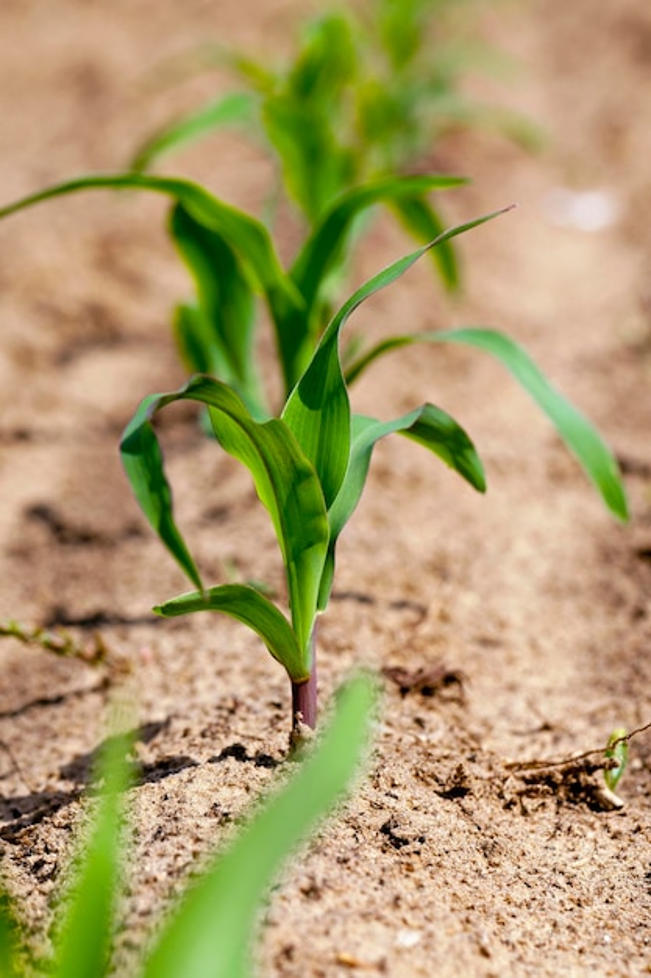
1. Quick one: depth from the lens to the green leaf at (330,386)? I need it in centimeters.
It's roughly 40.7 cm from the lens.
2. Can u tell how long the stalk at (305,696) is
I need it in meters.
0.027 m, roughly.
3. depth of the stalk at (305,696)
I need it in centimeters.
I'd estimate 41.3 cm.
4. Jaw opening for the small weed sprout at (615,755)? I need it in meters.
0.005 m or so.
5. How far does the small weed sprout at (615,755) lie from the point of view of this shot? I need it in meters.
Its depth is about 0.434 m.
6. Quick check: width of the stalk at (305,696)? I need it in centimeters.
About 0.6 cm across.
